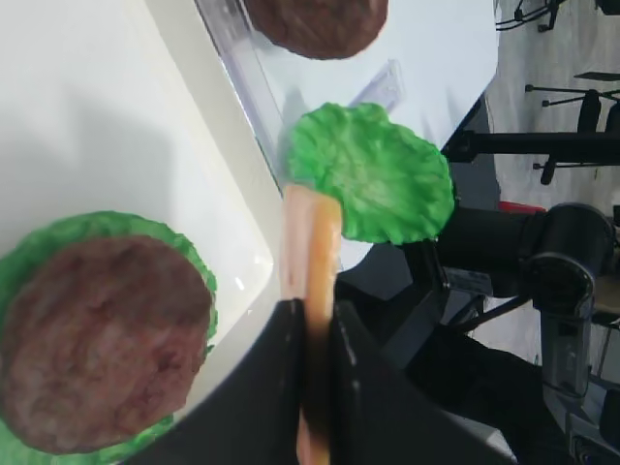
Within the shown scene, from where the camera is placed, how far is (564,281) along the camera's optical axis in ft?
1.417

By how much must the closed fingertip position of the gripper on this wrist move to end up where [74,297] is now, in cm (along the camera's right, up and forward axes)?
(-8.8, -0.4, 5.4)

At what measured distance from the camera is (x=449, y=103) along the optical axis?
20.58 inches

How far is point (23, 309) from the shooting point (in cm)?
16.7

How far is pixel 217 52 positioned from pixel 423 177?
0.141 meters

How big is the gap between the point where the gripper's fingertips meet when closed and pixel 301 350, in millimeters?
19

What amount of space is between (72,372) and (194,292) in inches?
2.19

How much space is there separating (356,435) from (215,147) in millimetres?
225

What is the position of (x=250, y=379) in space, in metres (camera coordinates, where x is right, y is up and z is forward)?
(-0.010, -0.029, 0.081)

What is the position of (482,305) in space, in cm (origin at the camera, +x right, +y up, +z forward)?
(20.3, -11.2, 56.5)

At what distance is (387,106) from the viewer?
1.359 ft

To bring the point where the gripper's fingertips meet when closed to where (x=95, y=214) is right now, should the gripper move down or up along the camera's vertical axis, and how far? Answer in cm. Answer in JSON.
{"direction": "up", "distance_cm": 2.6}

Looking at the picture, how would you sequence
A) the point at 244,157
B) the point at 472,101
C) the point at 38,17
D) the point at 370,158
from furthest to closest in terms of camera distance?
the point at 472,101
the point at 370,158
the point at 244,157
the point at 38,17

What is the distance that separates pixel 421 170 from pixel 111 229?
0.586ft

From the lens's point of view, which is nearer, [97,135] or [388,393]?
[388,393]

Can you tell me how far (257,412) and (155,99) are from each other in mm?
200

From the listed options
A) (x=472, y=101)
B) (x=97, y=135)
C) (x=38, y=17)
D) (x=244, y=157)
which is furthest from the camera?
(x=472, y=101)

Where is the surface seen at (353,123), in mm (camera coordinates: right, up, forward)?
(26, 54, 291)

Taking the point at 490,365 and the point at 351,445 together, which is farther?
the point at 490,365

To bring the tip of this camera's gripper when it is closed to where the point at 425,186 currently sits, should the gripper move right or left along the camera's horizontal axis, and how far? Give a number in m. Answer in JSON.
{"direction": "right", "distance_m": 0.071}

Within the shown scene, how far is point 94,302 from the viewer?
7.10 inches

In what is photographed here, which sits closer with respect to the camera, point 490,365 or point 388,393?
point 388,393

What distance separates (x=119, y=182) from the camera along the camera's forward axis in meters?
0.229

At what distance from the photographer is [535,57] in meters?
3.603

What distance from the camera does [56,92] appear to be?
0.203 m

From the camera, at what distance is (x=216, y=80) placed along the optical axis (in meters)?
0.246

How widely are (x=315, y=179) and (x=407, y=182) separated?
6.2 centimetres
